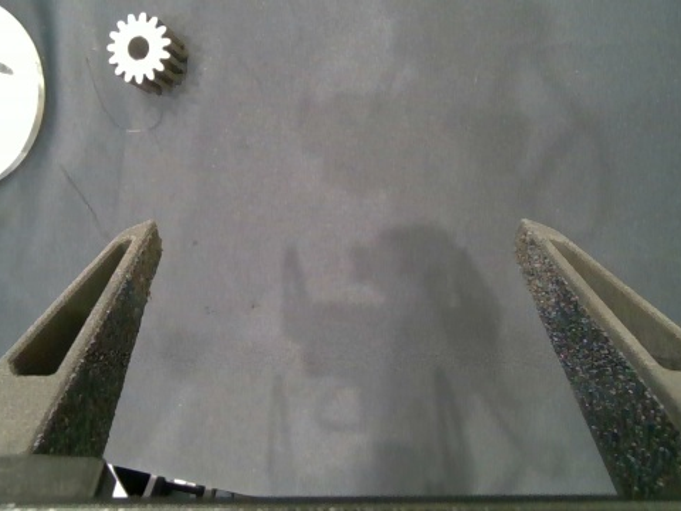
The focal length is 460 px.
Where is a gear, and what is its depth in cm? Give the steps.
Location: (148, 48)
Opposite edges: (125, 81), (168, 28)
Apparent size = √((168 - 125)² + (81 - 28)²) = 68 px
True size ≈ 4.1 cm
Distance = focal length × true size / apparent size = 460 × 4.1 / 68 = 27.7 cm
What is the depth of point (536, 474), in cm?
27.1
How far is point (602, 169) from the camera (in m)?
0.255
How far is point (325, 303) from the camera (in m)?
0.291
